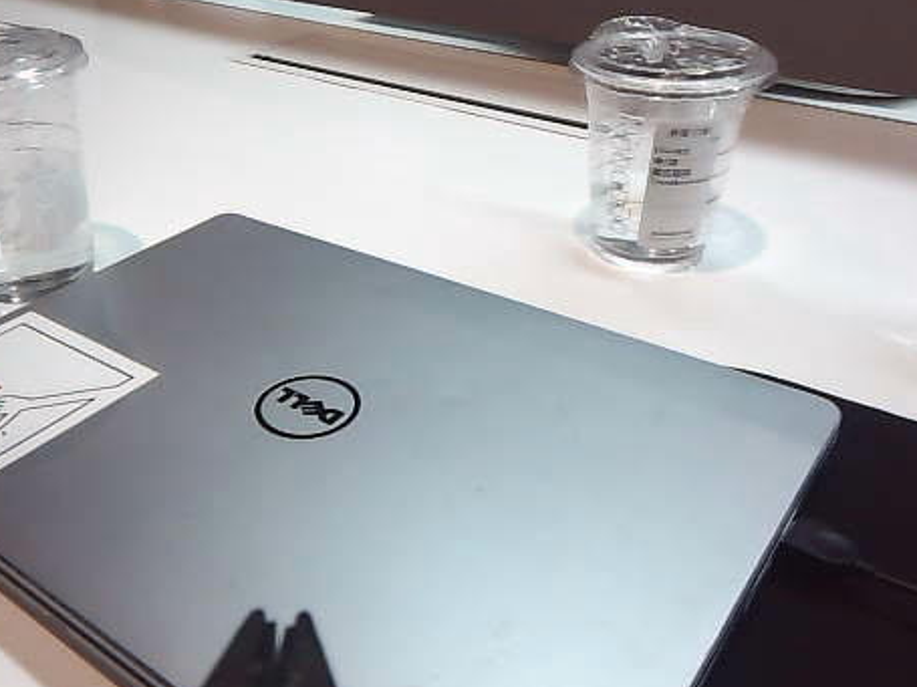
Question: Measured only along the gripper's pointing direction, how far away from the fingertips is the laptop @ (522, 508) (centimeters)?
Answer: It's 15.6 cm.

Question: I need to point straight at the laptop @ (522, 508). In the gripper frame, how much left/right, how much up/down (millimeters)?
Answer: Shift 55 mm right and 132 mm down.

